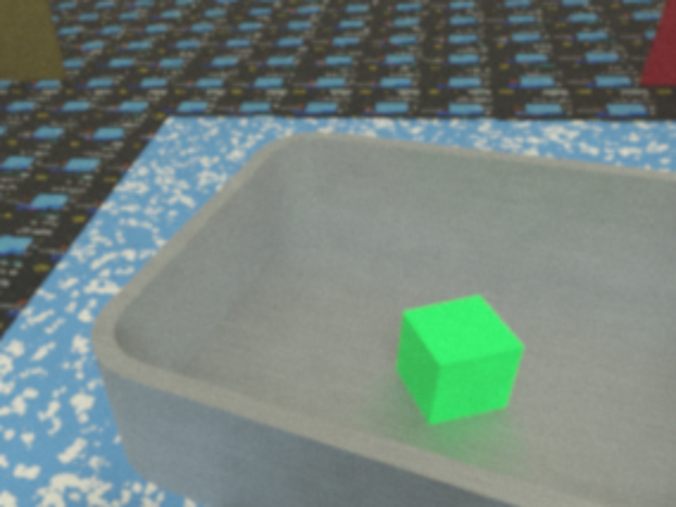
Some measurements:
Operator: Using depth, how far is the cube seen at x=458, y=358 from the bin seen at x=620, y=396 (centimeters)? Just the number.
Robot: 7.3
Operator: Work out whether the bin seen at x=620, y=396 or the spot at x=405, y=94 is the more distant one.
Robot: spot at x=405, y=94
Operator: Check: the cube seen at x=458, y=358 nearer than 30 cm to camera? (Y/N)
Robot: Y
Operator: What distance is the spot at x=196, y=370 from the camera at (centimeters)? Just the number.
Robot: 26.5
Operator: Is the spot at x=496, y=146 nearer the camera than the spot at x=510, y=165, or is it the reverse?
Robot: spot at x=510, y=165
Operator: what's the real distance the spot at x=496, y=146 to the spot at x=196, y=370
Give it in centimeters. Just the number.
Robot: 26.5
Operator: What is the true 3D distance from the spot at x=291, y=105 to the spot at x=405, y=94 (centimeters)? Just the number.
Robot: 45.4
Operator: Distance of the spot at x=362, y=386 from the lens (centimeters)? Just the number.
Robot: 26.0
